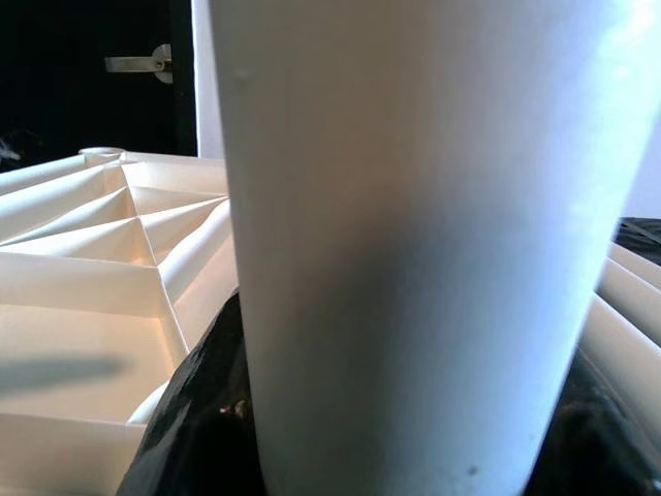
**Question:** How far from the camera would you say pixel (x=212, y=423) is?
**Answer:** around 56 mm

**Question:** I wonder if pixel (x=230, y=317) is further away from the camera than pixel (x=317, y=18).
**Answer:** yes

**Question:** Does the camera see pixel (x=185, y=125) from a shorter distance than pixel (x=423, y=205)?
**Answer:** no

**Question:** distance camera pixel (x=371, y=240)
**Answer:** around 49 mm

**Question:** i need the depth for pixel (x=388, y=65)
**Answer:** around 41 mm

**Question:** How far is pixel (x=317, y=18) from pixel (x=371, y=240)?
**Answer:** around 24 mm

